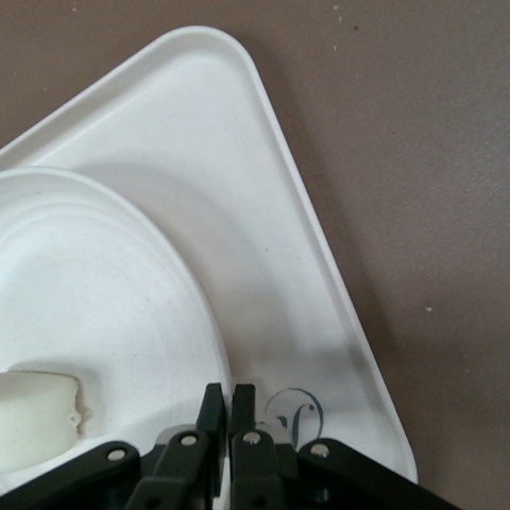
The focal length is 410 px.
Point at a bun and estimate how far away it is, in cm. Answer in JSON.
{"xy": [10, 419], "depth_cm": 17.5}
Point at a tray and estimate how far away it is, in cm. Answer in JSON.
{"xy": [275, 244], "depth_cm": 16.7}
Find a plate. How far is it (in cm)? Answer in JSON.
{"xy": [73, 286], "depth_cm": 19.7}
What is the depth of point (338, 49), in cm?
15.9
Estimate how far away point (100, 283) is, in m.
0.191
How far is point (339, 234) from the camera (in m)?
0.160
